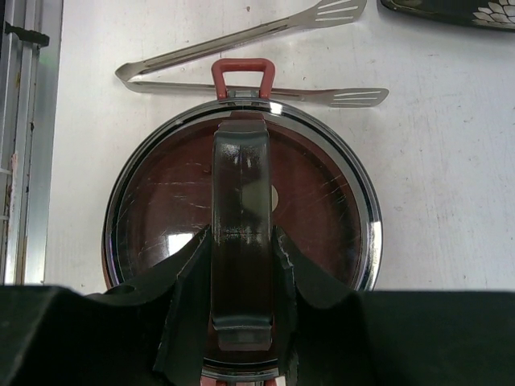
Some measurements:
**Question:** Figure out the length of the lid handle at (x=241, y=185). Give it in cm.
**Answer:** 10.2 centimeters

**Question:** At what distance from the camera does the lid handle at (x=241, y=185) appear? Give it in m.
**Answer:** 0.126 meters

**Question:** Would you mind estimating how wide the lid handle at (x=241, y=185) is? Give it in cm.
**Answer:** 2.3 centimeters

